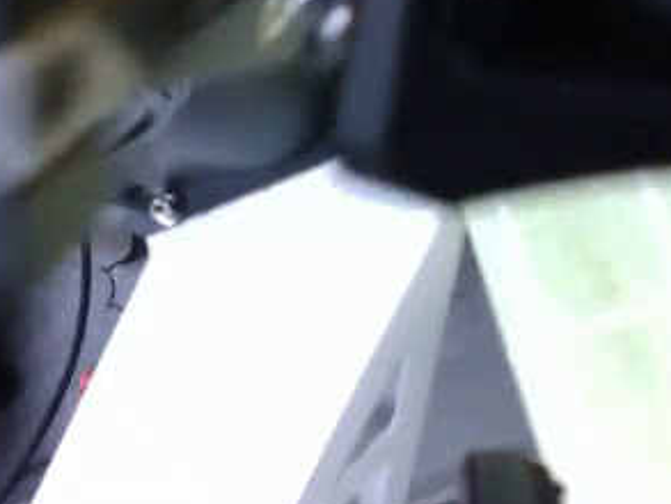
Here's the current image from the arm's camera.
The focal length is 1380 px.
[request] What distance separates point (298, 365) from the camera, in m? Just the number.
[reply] 0.484
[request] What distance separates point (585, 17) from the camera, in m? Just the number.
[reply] 0.105
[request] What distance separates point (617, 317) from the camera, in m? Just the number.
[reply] 0.404
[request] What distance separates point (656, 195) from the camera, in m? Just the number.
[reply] 0.402
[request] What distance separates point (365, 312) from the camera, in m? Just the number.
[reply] 0.474
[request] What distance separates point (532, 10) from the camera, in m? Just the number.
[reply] 0.106
